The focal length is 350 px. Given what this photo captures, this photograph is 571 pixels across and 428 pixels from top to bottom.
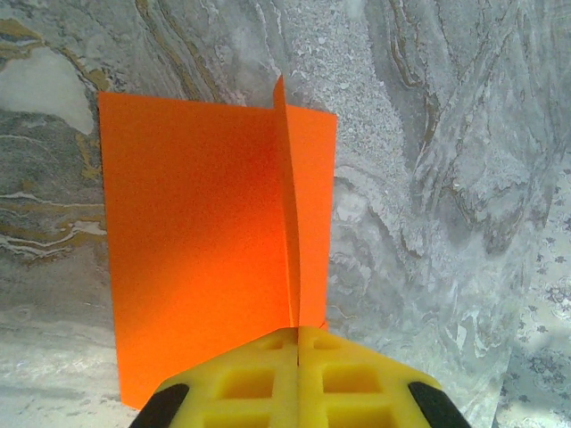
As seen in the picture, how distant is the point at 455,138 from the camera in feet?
0.807

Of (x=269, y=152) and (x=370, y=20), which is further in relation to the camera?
(x=370, y=20)

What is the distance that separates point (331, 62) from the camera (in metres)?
0.151

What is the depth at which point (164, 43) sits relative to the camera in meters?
0.103

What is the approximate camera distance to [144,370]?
0.384 ft

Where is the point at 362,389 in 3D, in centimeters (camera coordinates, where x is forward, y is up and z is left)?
(7.1, -3.6, -1.5)

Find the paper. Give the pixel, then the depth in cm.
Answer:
(197, 222), 11.7 cm

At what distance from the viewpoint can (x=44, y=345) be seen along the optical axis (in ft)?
0.316

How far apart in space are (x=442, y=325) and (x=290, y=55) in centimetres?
25.7

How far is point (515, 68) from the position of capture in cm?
29.9

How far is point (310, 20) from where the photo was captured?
0.456 feet

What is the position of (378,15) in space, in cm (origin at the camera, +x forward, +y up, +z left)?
(16.6, 9.5, -4.3)

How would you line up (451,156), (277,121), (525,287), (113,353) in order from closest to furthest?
(113,353), (277,121), (451,156), (525,287)

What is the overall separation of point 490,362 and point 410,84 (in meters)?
0.385

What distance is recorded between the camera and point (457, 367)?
342 millimetres

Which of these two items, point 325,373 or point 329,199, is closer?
point 325,373

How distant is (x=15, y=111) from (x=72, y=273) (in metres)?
0.044
